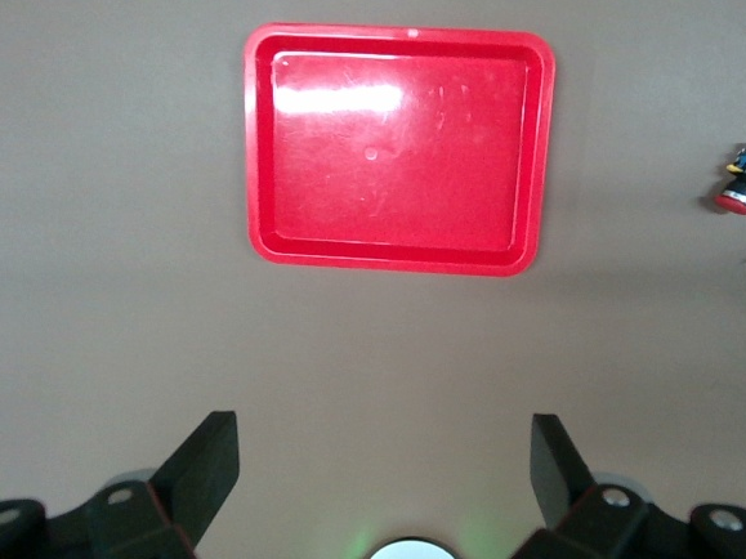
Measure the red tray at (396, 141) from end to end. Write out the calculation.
True size ≈ 33.2 cm
Endpoints: (247, 140), (545, 156)
Apparent size = √((545 − 247)² + (156 − 140)²) = 298 px
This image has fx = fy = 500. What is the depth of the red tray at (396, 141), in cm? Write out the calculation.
Distance = focal length × true size / apparent size = 500 × 33.2 / 298 = 55.7 cm
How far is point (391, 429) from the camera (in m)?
0.664
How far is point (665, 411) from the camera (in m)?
0.640
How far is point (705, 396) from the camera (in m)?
0.633
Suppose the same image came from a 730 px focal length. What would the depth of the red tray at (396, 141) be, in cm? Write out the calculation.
Distance = focal length × true size / apparent size = 730 × 33.2 / 298 = 81.3 cm
